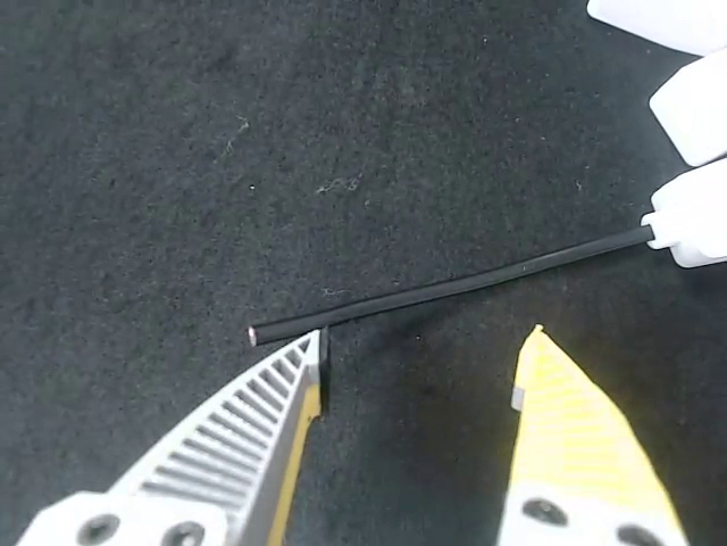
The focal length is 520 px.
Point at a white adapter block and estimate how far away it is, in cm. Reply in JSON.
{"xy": [690, 105], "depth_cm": 16.3}
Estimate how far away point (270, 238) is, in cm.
17.1
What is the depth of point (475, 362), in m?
0.16
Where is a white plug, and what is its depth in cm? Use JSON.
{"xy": [687, 221], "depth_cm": 15.7}
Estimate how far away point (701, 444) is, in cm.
15.6
